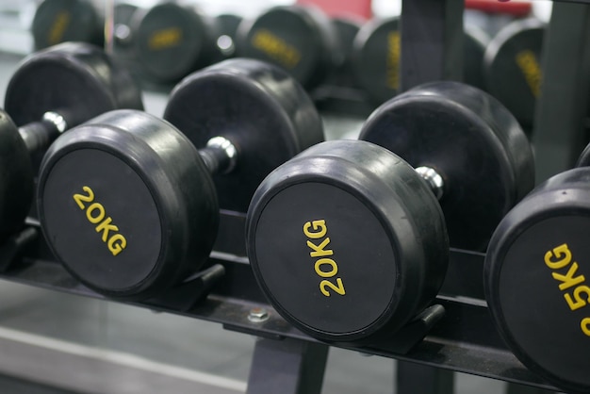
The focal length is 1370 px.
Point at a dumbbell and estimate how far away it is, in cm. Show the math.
Location: (165, 181)
Edges: (55, 254), (298, 85)
Size in pixels = √((298 − 55)² + (254 − 85)²) = 296 px
Physical size ≈ 28.0 cm
Depth = focal length × physical size / size in pixels = 1370 × 28.0 / 296 = 129.6 cm
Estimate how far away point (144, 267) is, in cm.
127.3
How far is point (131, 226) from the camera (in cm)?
127.5
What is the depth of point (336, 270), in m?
1.190
